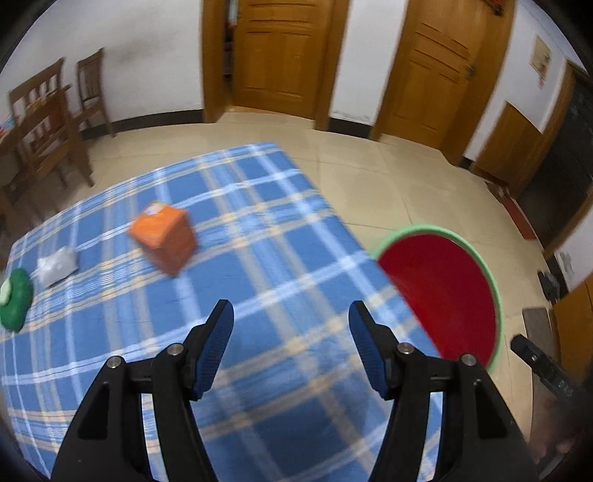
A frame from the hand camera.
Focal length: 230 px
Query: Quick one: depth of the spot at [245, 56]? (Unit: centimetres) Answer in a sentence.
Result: It's roughly 140.5 centimetres from the lens.
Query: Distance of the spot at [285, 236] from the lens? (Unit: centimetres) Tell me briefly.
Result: 23.7 centimetres, roughly.
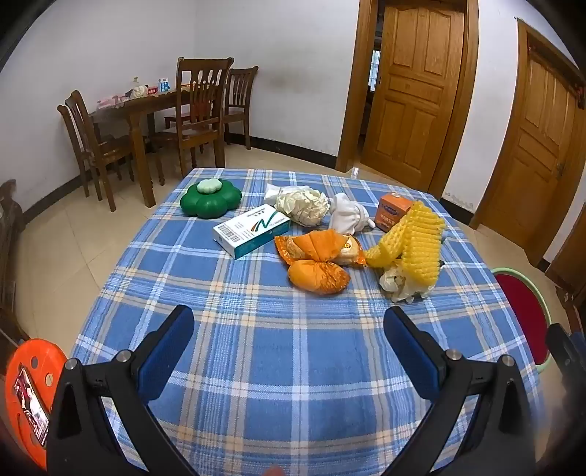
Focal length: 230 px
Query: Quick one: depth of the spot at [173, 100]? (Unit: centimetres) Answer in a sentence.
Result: It's roughly 103.9 centimetres from the lens.
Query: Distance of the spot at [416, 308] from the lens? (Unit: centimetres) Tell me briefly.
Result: 21.8 centimetres, roughly.
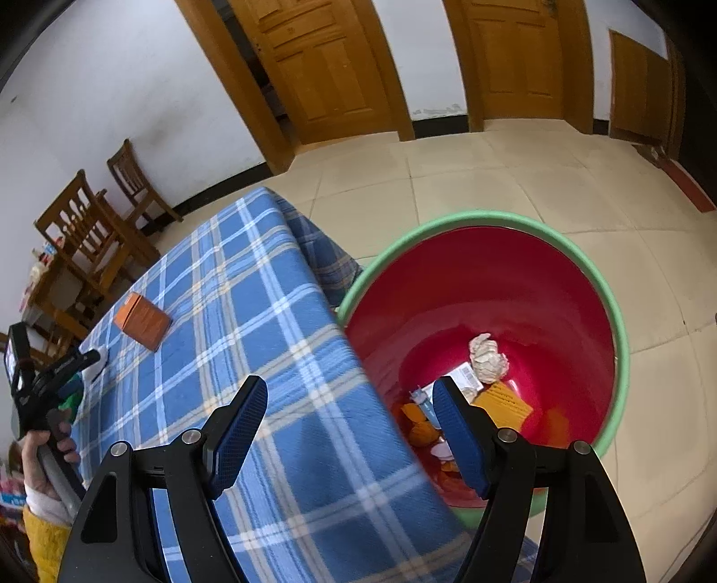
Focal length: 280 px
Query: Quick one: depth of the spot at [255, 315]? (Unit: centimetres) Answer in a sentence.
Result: It's roughly 21.7 centimetres from the lens.
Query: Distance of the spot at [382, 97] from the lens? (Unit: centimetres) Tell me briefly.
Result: 140.0 centimetres, roughly.
